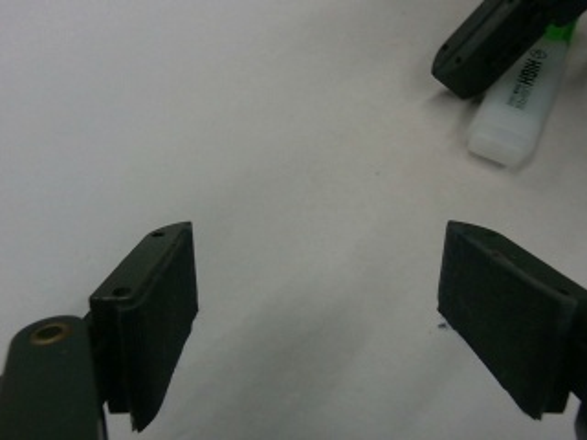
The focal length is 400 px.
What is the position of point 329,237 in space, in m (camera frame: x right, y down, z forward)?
(0.014, 0.007, 0.153)

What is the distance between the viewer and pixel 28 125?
183mm

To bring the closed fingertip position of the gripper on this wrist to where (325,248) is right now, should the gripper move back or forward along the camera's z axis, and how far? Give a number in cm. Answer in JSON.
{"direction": "forward", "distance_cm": 3.6}

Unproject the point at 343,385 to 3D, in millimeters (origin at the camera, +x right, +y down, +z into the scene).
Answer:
(16, 52, 124)

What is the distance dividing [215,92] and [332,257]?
0.104 metres

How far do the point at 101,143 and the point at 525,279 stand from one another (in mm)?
172

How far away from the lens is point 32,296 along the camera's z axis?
5.45 inches

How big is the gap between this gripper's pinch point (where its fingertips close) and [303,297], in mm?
33

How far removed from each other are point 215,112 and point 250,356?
0.115 m

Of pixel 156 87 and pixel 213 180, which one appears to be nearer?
pixel 213 180

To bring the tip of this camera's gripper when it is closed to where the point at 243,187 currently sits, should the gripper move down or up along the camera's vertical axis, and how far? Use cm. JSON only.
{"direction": "up", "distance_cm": 2.1}

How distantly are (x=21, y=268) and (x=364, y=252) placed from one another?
0.417 feet

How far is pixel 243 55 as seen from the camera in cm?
21.1

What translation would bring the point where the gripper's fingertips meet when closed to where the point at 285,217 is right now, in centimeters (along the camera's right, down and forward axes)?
(-1.1, -0.9, 4.4)

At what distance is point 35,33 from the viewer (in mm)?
220

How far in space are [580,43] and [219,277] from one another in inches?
9.15

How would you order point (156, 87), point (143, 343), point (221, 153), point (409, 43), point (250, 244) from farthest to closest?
point (409, 43)
point (156, 87)
point (221, 153)
point (250, 244)
point (143, 343)

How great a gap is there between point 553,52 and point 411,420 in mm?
176

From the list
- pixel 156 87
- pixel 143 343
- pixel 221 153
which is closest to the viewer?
pixel 143 343

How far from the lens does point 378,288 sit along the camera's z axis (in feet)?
0.465

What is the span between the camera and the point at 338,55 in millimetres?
211

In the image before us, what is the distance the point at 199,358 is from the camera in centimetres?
12.8

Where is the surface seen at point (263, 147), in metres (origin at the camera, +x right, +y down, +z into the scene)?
(-0.014, -0.032, 0.177)

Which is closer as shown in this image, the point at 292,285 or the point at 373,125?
the point at 292,285

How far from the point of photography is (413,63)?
0.209 m

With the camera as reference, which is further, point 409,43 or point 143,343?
point 409,43

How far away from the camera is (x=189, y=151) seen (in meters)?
0.175
